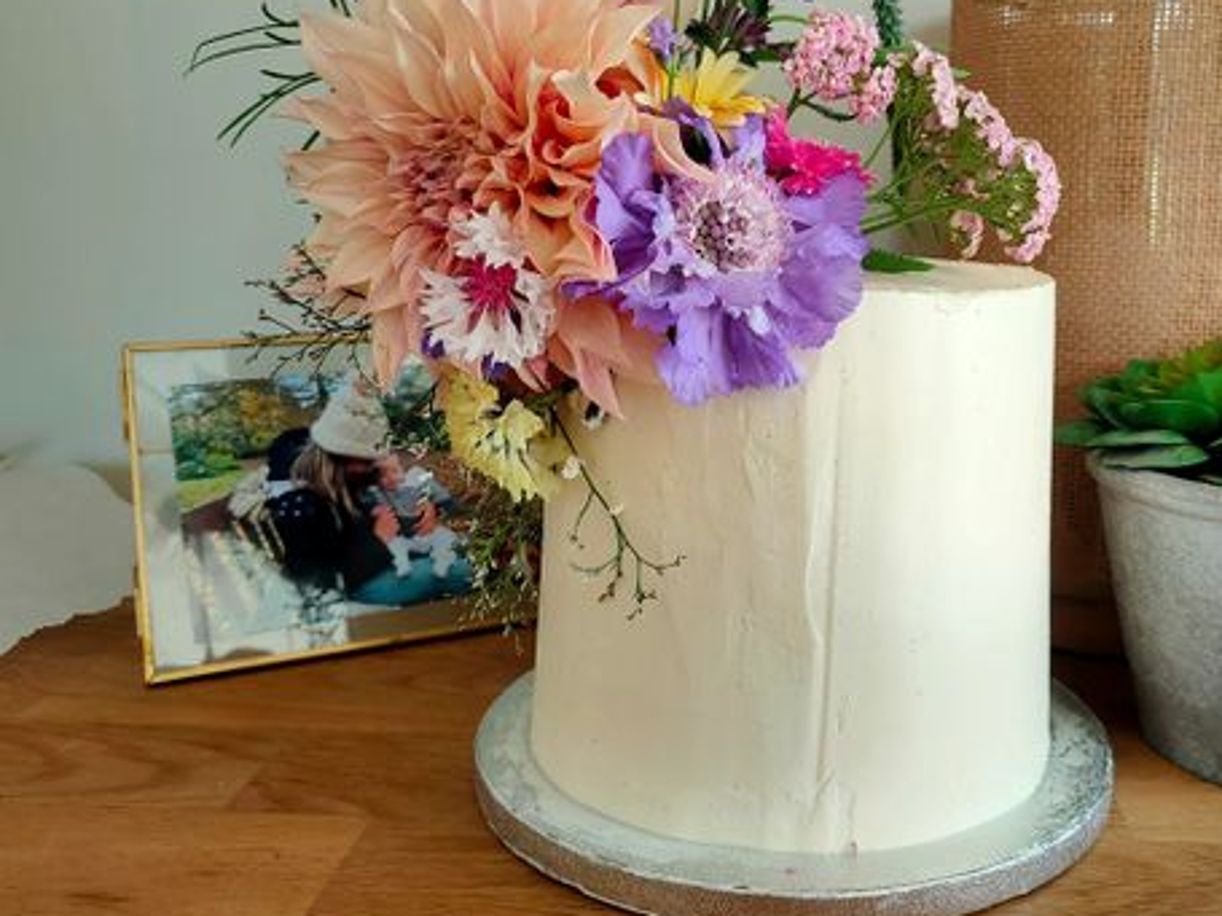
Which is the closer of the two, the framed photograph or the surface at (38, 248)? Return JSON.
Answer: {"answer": "framed photograph"}
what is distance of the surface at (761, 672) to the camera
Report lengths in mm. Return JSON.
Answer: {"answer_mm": 440}
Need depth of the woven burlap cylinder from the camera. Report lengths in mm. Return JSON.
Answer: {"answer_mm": 570}
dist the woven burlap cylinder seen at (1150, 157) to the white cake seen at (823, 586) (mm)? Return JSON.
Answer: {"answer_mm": 236}
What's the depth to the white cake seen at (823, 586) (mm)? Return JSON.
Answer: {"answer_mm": 437}
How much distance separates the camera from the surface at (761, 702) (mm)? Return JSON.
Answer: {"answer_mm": 442}
